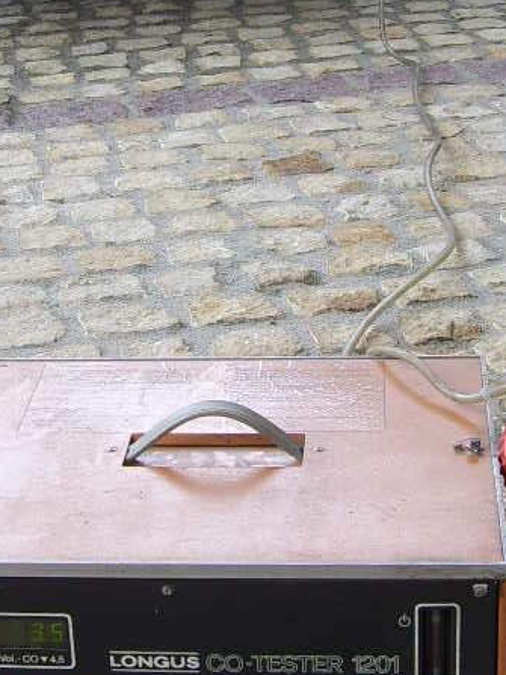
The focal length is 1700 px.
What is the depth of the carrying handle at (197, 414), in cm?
118.6
